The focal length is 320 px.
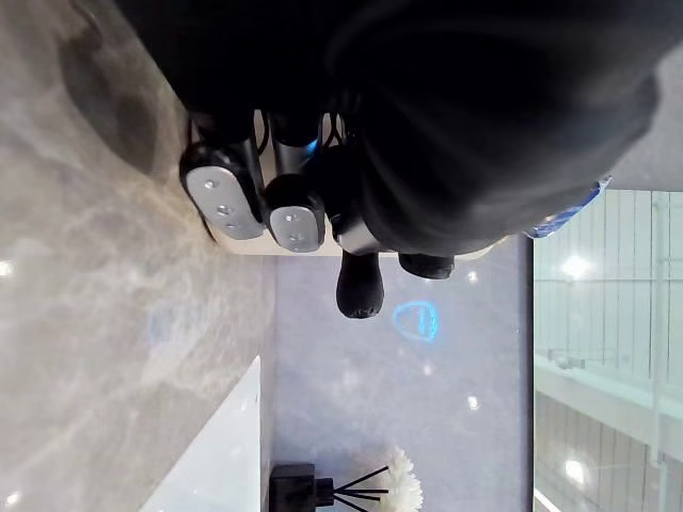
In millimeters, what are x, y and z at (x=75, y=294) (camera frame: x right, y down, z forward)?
(-75, 7, 87)

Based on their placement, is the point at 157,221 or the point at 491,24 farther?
the point at 157,221

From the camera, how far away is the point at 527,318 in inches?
27.26

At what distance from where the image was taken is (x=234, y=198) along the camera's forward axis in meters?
0.10

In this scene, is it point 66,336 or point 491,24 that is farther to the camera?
point 66,336

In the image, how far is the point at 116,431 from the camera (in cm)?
10.8

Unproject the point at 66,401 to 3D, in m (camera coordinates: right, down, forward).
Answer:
(-0.076, 0.036, 0.085)

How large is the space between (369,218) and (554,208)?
0.132 ft

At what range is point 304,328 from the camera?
63.3 cm

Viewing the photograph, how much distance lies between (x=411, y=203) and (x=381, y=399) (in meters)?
0.65

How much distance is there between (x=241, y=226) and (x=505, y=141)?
88 mm

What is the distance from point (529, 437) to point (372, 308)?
763 millimetres

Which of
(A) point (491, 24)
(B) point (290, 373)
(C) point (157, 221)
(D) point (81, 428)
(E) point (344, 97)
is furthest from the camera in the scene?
(B) point (290, 373)

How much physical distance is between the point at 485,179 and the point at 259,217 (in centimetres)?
7.5

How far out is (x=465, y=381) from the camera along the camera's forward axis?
669 mm

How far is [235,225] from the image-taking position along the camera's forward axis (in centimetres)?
11.0

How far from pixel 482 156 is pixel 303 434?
27.04 inches

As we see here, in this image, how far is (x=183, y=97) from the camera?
68 millimetres

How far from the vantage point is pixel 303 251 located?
126 millimetres

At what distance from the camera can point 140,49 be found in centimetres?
11.2

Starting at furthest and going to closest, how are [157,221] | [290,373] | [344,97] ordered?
[290,373]
[157,221]
[344,97]

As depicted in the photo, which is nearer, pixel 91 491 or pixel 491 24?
pixel 491 24

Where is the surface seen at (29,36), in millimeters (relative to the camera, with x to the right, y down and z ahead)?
(-72, -52, 69)
